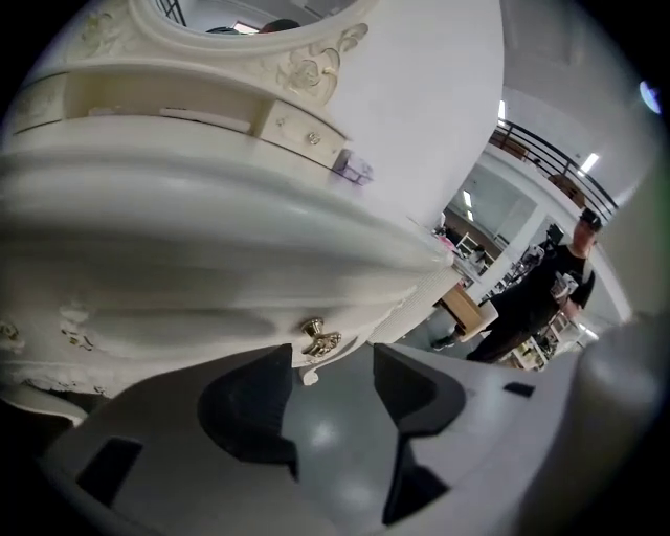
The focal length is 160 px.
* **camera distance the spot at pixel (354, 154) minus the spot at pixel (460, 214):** -474.4 cm
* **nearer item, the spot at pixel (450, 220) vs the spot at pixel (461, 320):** the spot at pixel (461, 320)
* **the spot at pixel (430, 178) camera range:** 78.7 cm
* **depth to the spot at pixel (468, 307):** 64.4 cm
